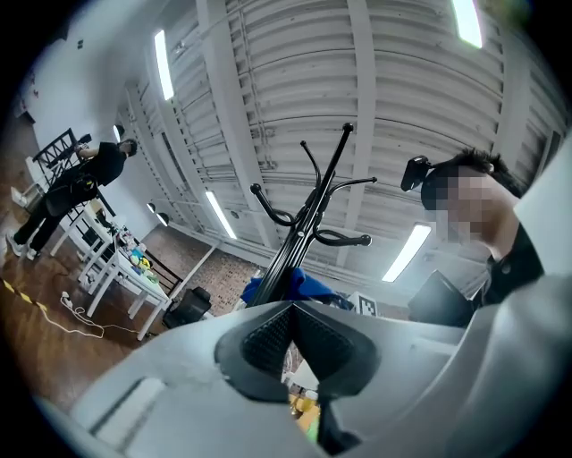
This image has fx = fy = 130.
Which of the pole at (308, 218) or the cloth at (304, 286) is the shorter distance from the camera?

The cloth.

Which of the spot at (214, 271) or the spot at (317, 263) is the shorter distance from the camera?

The spot at (317, 263).

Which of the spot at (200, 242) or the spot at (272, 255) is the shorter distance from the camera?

The spot at (272, 255).

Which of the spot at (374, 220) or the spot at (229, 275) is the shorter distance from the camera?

The spot at (374, 220).

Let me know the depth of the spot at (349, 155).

That's 1.44 meters.

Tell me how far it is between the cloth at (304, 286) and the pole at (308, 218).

They're about 0.13 meters apart.

